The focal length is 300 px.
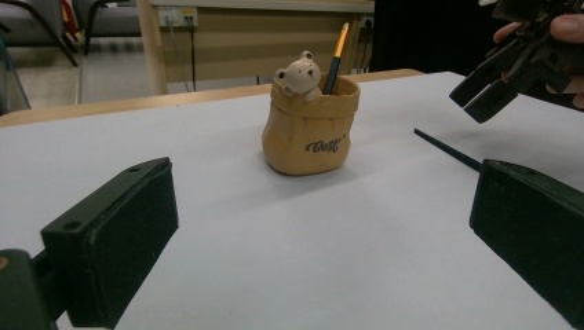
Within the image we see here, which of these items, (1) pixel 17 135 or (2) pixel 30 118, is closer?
(1) pixel 17 135

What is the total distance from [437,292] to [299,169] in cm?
13.9

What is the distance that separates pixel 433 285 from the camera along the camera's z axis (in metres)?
0.187

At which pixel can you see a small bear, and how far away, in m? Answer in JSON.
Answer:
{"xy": [296, 73], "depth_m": 0.220}

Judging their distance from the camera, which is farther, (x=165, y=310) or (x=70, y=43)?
(x=70, y=43)

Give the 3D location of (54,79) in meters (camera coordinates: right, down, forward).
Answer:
(-1.939, -0.704, 2.419)

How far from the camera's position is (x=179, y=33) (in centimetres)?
141.3

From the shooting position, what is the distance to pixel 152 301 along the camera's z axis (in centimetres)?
16.3

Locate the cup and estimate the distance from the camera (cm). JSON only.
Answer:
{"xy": [310, 135], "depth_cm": 25.1}

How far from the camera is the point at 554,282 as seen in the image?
6.8 cm

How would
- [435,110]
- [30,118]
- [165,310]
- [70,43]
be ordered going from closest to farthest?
[165,310], [30,118], [435,110], [70,43]

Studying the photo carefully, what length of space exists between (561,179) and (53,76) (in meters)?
3.208

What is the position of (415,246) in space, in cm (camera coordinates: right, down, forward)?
(8.8, 5.9, 21.4)

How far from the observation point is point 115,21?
2.967 metres

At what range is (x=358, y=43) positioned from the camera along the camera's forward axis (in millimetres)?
1898

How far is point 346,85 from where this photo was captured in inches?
11.12

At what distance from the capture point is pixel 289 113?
244mm

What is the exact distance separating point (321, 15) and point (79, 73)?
219.3cm

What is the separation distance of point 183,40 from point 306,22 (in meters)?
0.689
